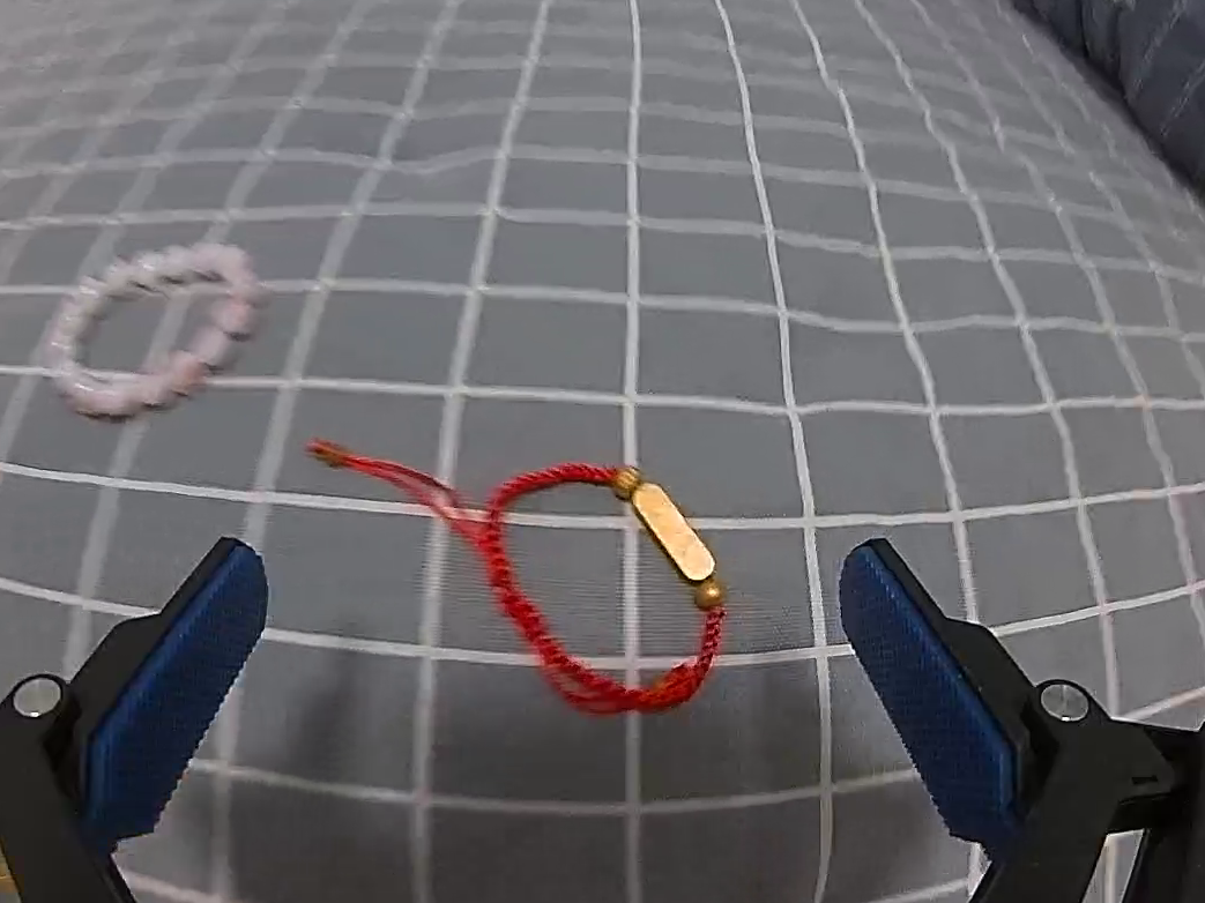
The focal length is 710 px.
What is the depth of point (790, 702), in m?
0.158
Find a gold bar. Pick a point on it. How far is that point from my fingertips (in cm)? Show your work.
Where the fingertips would meet: at (565, 548), depth ≈ 12.9 cm
Gold bar: at (667, 524), depth ≈ 17.8 cm
Forward = object depth - fingertip depth = 17.8 - 12.9 = 4.9 cm
Right of the fingertips ≈ 2.6 cm
Down from the fingertips ≈ 0.8 cm
Straight-line distance = √(forward² + right² + down²) = √(4.9² + 2.6² + 0.8²) = 5.6 cm
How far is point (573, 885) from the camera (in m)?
0.131
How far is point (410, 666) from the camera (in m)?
0.159
